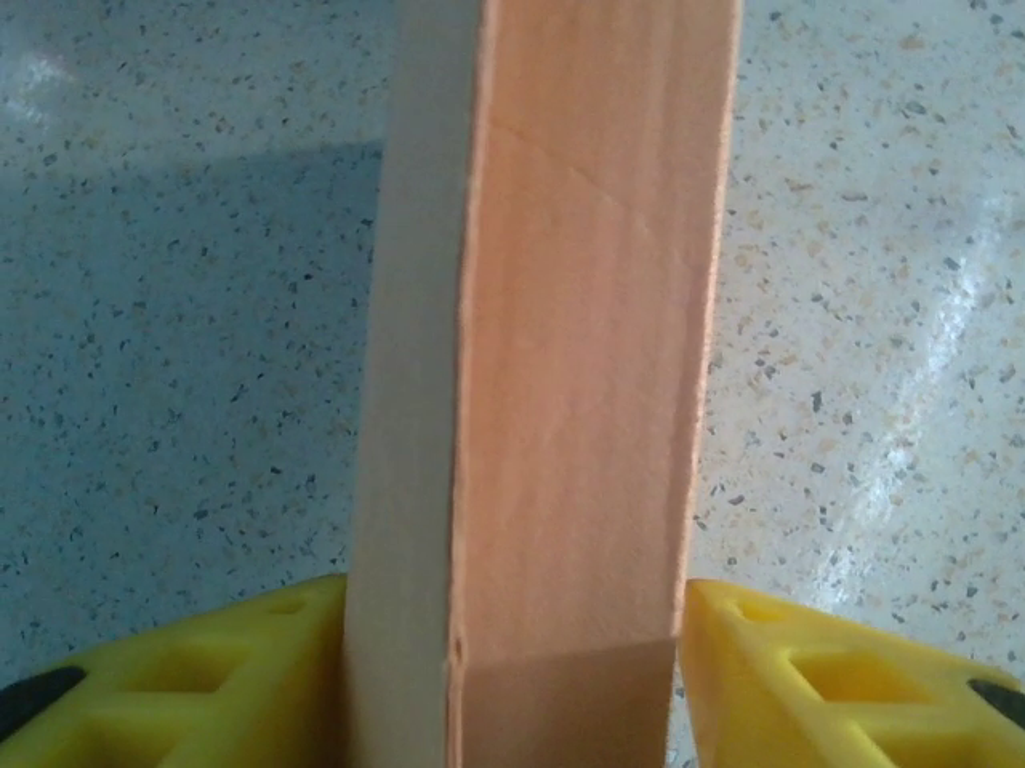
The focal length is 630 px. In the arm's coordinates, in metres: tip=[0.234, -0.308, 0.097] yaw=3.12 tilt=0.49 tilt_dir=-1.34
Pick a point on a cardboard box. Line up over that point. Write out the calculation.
Cardboard box: at (556, 148)
Going straight down, the gripper lands at: (520, 612)
Error right in the picture ≈ 0.008 m
Error up in the picture ≈ 0.059 m
Picture right, in the arm's axes = (cos(yaw), sin(yaw)) = (cos(3.12), sin(3.12)) = (-1.000, 0.022)
Picture up, in the arm's axes = (-sin(yaw), cos(yaw)) = (-0.022, -1.000)
Move = error right × picture right + error up × picture up = 0.008 × (-1.000, 0.022) + 0.059 × (-0.022, -1.000) = (-0.009, -0.059) m
Target = tip + move = (0.234, -0.308) + (-0.009, -0.059) = (0.225, -0.367) m
Length of the move = √((-0.009)² + (-0.059)²) = 0.060 m
Lined up to begin with (within 0.02 m)? 0.060 ≥ 0.02, so no
